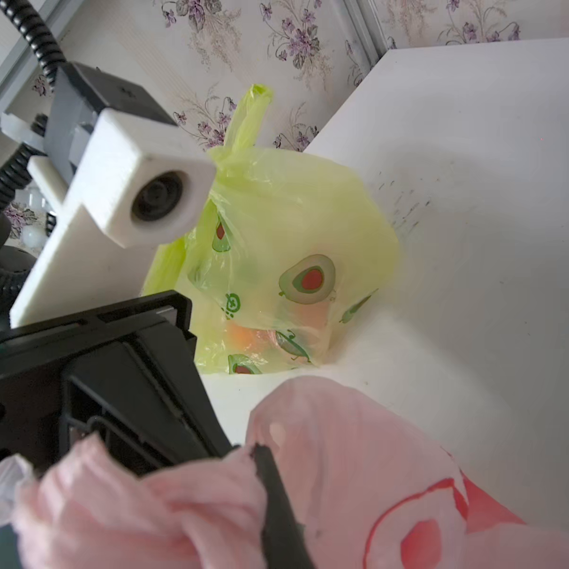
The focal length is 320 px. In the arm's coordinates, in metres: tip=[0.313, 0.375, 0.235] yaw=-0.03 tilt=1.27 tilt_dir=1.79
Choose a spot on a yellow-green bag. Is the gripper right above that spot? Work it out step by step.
Yellow-green bag: at (279, 221)
Spot straight below the gripper: (443, 535)
Error right in the image ≈ -0.020 m
Error up in the image ≈ 0.189 m
Image right, in the arm's axes = (cos(yaw), sin(yaw)) = (cos(-0.03), sin(-0.03)) = (1.000, -0.030)
Image up, in the arm's axes = (-sin(yaw), cos(yaw)) = (0.030, 1.000)
Move = error right * image right + error up * image up = -0.020 * (1.000, -0.030) + 0.189 * (0.030, 1.000) = (-0.014, 0.190) m
Goal = tip + move = (0.313, 0.375) + (-0.014, 0.190) = (0.299, 0.565) m
Distance to move = sqrt((-0.014)^2 + 0.190^2) = 0.191 m
Lined up (within 0.02 m)? 0.191 >= 0.02, so no
